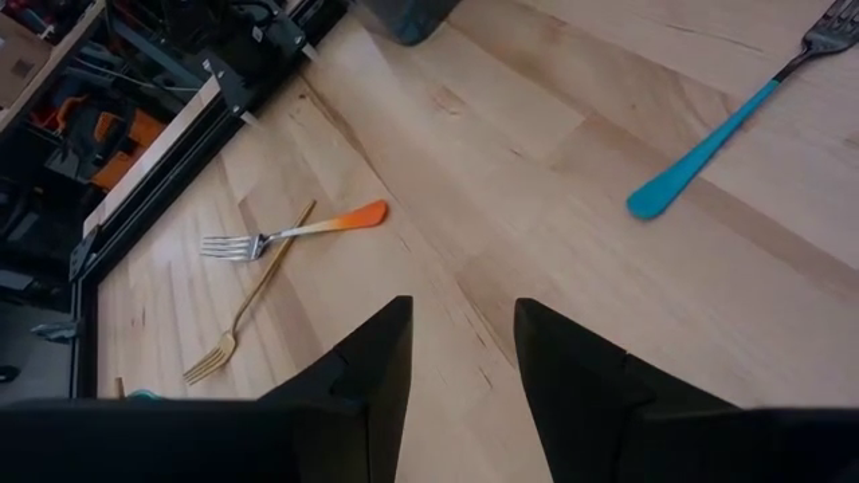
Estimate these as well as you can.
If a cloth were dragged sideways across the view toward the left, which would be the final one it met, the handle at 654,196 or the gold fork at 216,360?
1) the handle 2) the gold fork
2
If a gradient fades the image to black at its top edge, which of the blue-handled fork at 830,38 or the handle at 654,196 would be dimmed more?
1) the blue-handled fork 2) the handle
1
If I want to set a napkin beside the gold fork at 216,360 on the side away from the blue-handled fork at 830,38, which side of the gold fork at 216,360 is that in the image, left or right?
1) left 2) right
1
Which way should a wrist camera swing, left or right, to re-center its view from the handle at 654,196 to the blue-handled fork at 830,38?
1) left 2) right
2
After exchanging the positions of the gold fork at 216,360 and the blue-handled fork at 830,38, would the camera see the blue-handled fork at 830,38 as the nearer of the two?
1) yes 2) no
2
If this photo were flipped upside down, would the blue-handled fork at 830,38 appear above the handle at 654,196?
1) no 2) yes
1
